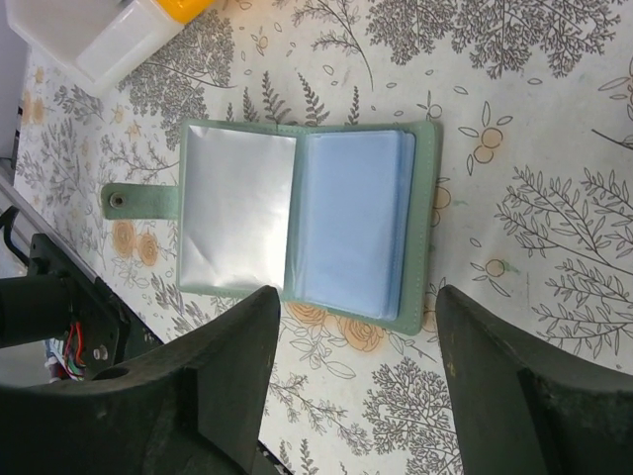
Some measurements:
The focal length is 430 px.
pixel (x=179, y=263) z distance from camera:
0.26 metres.
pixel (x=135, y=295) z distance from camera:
0.38 metres.
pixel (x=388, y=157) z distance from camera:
0.21 metres.
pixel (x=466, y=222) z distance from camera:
0.19 metres.
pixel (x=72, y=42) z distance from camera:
0.34 metres.
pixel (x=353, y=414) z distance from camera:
0.24 metres.
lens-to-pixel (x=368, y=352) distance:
0.23 metres.
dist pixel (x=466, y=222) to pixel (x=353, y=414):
0.13 metres.
